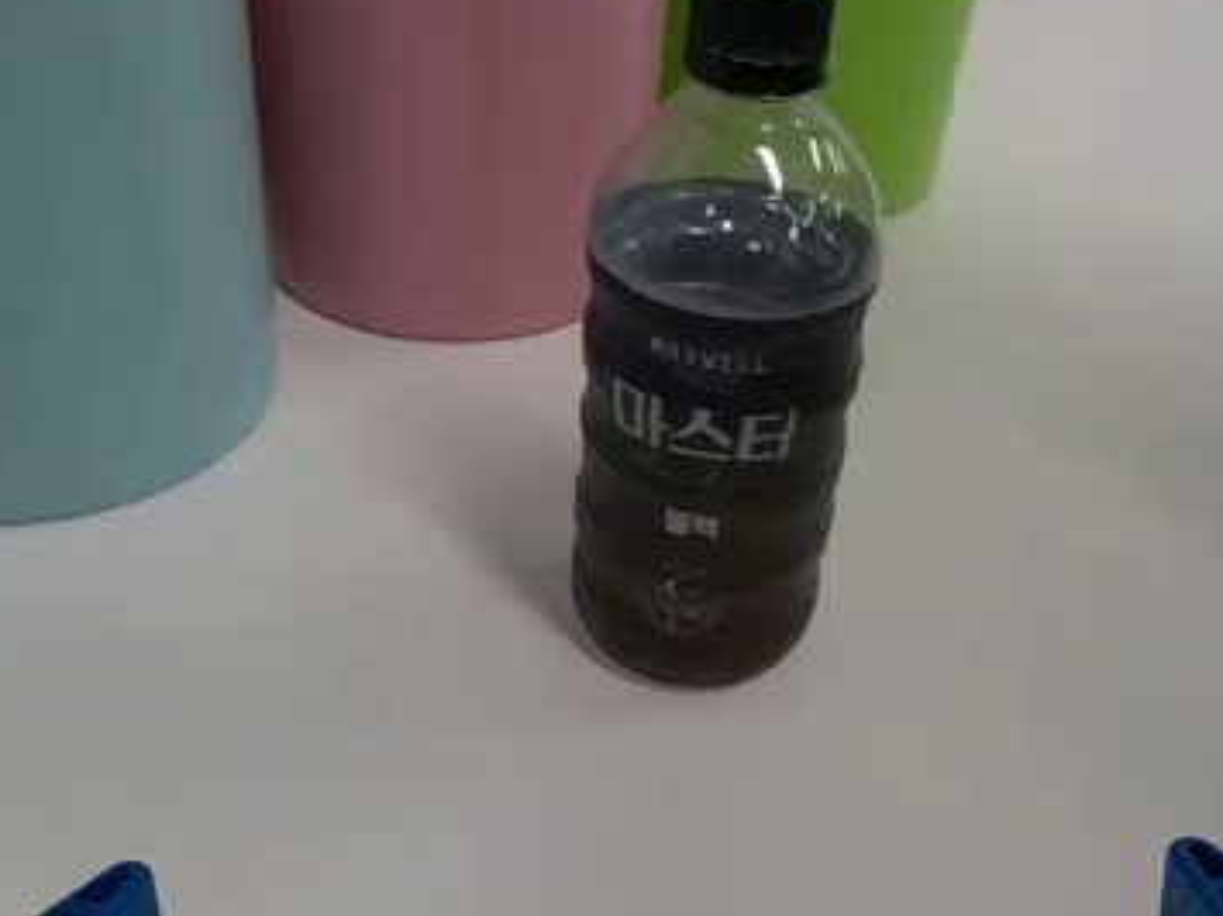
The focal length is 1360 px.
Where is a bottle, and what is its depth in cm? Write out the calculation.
Pixel: (732, 277)
Edges: (586, 310), (857, 324)
Span in the image = √((857 - 586)² + (324 - 310)²) = 271 px
Real span ≈ 6.3 cm
Distance from the camera = focal length · real span / span in the image = 1360 · 6.3 / 271 = 31.6 cm
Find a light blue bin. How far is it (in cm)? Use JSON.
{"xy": [60, 239], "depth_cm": 35.5}
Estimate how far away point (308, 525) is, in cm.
41.2
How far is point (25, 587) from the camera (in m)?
0.38
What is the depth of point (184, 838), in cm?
31.9
